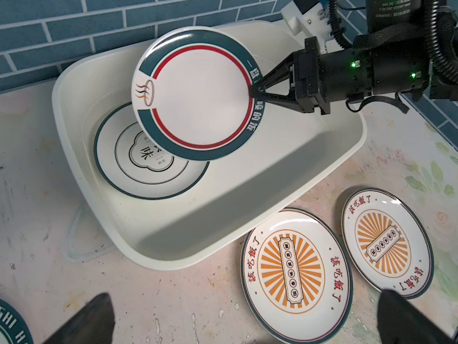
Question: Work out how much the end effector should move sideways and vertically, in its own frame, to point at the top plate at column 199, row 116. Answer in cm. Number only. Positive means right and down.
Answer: [-5.7, 4.2]

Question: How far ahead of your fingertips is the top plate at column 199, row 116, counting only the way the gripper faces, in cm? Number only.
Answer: 28.6

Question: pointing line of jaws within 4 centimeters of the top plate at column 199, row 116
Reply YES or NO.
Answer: NO

